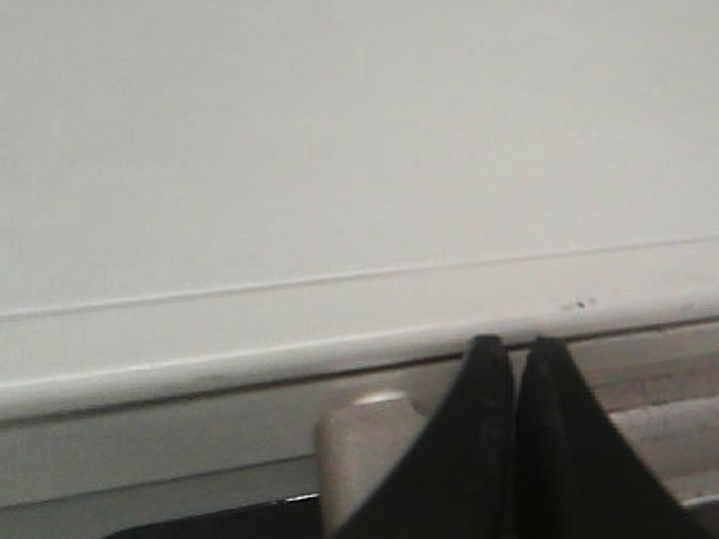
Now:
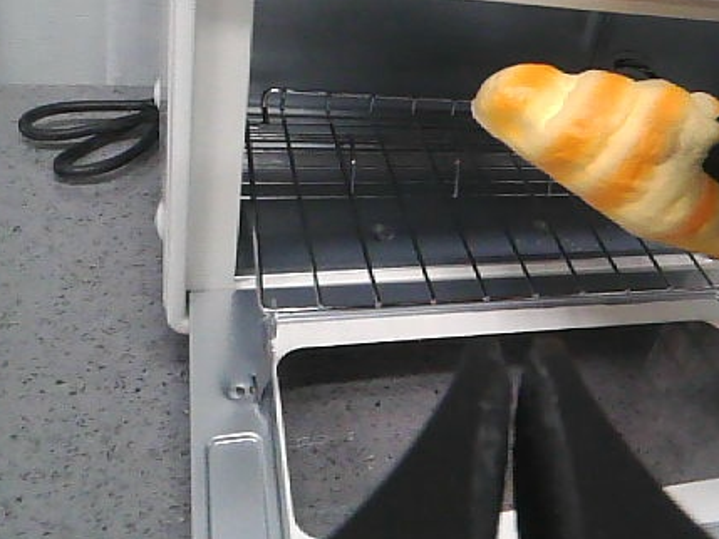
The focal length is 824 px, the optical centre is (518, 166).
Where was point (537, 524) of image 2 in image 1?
on the gripper
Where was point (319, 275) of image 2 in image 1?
out of view
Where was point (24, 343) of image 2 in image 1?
out of view
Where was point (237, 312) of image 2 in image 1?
out of view
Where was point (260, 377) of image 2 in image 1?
out of view
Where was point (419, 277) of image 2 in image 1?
out of view
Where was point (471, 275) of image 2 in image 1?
out of view
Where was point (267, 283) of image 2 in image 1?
out of view
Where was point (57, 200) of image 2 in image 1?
out of view
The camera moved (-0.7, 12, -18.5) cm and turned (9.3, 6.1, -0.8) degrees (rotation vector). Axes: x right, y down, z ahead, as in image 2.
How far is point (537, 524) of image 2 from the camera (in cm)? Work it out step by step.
Same point in image 1: it moves with the camera, so can't triangulate
Depth ≈ 7.7 cm
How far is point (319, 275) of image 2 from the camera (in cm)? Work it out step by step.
Same point in image 1: out of view, so can't triangulate
Depth ≈ 38.6 cm
